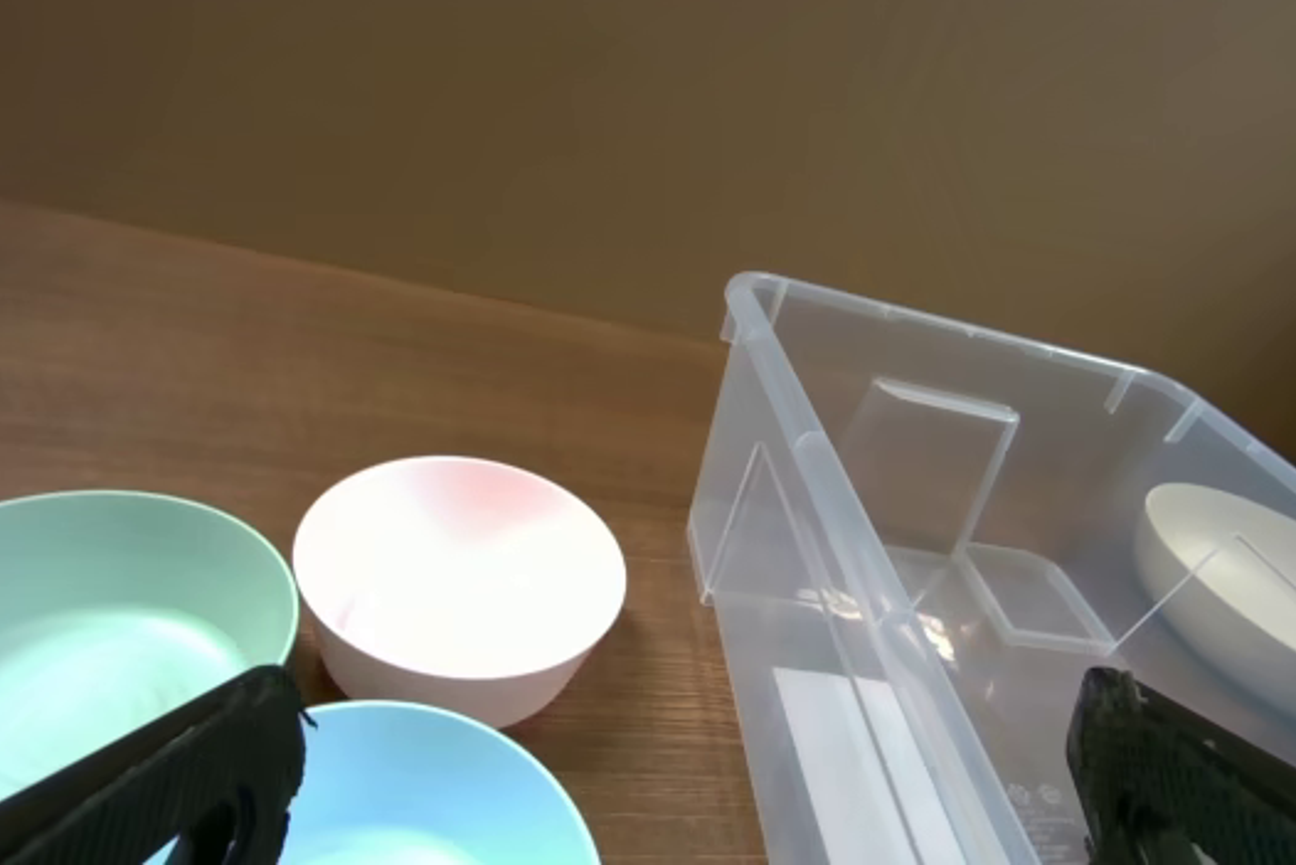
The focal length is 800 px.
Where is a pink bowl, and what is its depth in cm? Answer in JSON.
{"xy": [457, 560], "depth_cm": 34.4}
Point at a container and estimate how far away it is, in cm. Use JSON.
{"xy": [994, 518], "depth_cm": 48.1}
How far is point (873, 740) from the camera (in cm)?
21.1
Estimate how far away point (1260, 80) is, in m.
0.60
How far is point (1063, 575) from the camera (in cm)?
49.5
